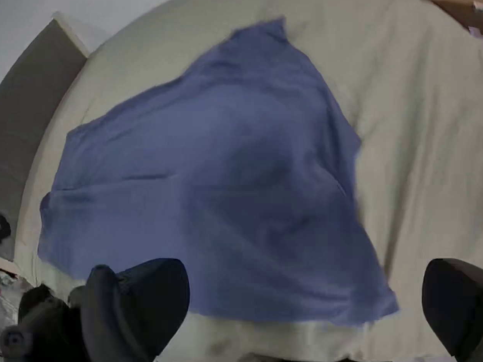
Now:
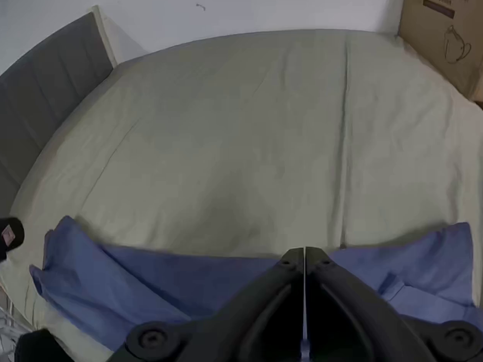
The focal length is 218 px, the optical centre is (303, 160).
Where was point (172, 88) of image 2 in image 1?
[123, 58]
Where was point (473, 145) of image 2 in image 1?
[411, 37]
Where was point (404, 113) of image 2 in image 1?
[322, 17]
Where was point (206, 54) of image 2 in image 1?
[155, 18]
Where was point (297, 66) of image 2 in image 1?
[225, 3]
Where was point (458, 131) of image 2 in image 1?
[392, 25]
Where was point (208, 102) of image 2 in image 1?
[144, 59]
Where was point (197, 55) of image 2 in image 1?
[148, 21]
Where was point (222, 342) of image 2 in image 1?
on the gripper
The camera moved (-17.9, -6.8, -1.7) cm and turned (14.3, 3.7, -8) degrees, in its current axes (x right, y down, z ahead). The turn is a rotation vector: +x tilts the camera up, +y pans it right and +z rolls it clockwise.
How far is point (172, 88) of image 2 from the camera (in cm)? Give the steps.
Match in image 1: (123, 58)
Lens distortion: too large to triangulate
Estimated depth ≈ 53.3 cm
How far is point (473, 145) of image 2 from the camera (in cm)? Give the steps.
Match in image 1: (411, 37)
Lens distortion: too large to triangulate
Estimated depth ≈ 37.3 cm
